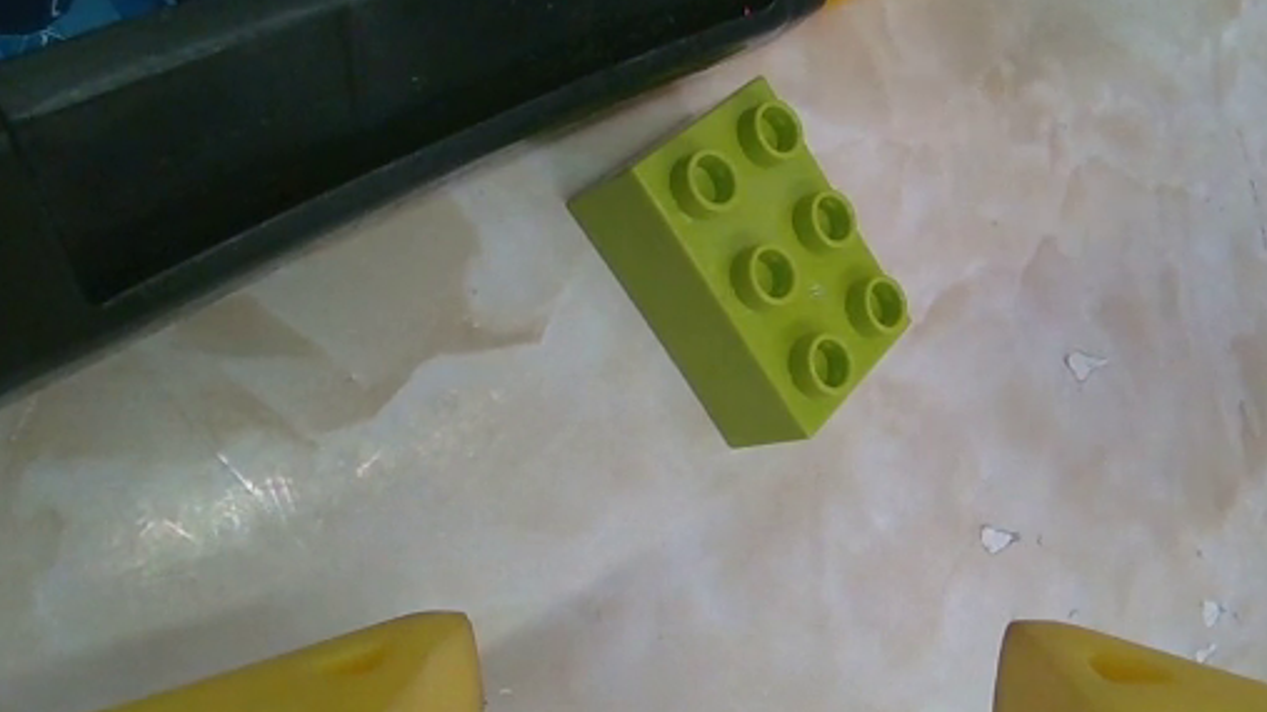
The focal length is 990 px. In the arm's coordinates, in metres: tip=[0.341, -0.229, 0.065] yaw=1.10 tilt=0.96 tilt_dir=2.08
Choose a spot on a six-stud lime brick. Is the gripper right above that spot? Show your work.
Six-stud lime brick: pixel (728, 236)
Spot straight below the gripper: (504, 648)
Offset right in the picture ≈ 0.021 m
Offset up in the picture ≈ 0.058 m
Picture right, in the arm's axes = (cos(yaw), sin(yaw)) = (cos(1.10), sin(1.10)) = (0.454, 0.891)
Picture up, in the arm's axes = (-sin(yaw), cos(yaw)) = (-0.891, 0.454)
Move = offset right · picture right + offset up · picture up = 0.021 · (0.454, 0.891) + 0.058 · (-0.891, 0.454) = (-0.042, 0.045) m
Goal = tip + move = (0.341, -0.229) + (-0.042, 0.045) = (0.299, -0.184) m
Length of the move = √((-0.042)² + 0.045²) = 0.062 m
Lined up (within 0.02 m)? 0.062 ≥ 0.02, so no
